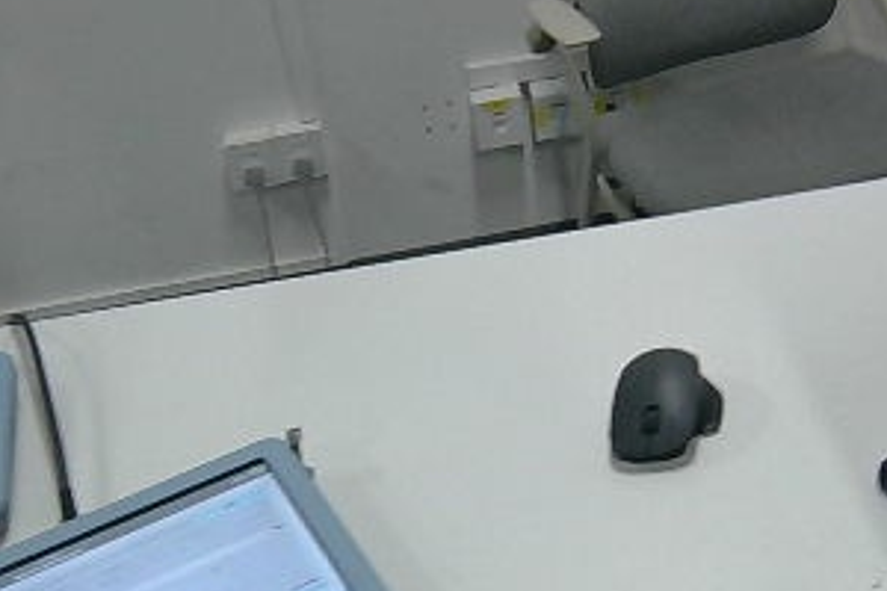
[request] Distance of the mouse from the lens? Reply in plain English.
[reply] 883 mm or so.
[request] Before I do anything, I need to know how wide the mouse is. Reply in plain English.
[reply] Approximately 74 mm.
